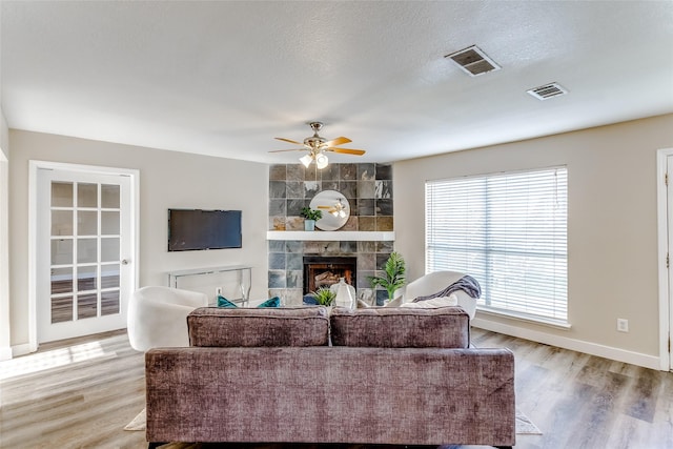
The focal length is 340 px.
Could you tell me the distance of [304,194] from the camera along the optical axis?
5.48 m

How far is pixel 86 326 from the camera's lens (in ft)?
13.3

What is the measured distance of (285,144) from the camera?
4258 millimetres

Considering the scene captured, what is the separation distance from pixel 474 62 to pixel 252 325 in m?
2.02

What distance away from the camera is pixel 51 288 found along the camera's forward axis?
12.5ft

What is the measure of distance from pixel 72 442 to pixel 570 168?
477 centimetres

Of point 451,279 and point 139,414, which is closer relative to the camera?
point 139,414

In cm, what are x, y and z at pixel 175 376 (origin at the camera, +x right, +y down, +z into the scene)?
(-85, 80, 181)

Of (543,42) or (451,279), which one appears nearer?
(543,42)

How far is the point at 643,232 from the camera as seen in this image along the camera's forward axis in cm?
319

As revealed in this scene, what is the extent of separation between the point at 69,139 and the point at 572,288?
5.70 m

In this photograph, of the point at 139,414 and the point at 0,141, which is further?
the point at 0,141

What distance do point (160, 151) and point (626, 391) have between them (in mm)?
5406

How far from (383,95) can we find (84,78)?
6.73 ft

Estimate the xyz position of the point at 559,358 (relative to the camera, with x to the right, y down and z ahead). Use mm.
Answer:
(2209, 1320, 3393)

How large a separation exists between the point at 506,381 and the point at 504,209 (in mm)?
2831

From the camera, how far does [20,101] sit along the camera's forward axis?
107 inches

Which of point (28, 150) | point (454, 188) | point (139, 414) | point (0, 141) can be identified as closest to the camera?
point (139, 414)

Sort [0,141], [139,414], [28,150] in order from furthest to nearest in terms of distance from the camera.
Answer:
[28,150] > [0,141] > [139,414]

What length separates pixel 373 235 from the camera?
17.1 ft

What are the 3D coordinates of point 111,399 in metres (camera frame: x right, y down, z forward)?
(-1.69, 1.32, 2.59)

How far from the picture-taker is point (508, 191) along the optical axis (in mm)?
4145

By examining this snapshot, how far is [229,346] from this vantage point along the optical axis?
6.25 ft
